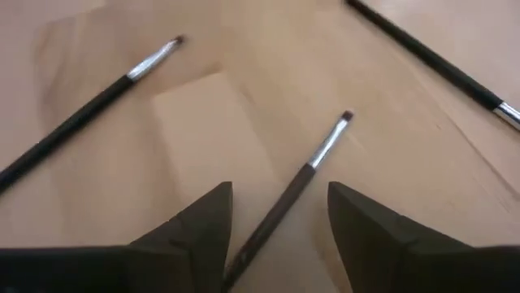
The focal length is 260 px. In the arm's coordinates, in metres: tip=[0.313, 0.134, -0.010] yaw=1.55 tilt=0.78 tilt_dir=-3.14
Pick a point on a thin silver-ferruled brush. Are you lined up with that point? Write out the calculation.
Thin silver-ferruled brush: pixel (305, 174)
Spot straight below the gripper: (282, 197)
Error right in the picture ≈ 0.011 m
Error up in the picture ≈ 0.010 m
Picture right, in the arm's axes = (cos(yaw), sin(yaw)) = (cos(1.55), sin(1.55)) = (0.021, 1.000)
Picture up, in the arm's axes = (-sin(yaw), cos(yaw)) = (-1.000, 0.021)
Move = error right * picture right + error up * picture up = 0.011 * (0.021, 1.000) + 0.010 * (-1.000, 0.021) = (-0.010, 0.011) m
Target = tip + move = (0.313, 0.134) + (-0.010, 0.011) = (0.303, 0.145) m
Length of the move = sqrt((-0.010)^2 + 0.011^2) = 0.015 m
Lined up (within 0.02 m)? 0.015 < 0.02, so yes
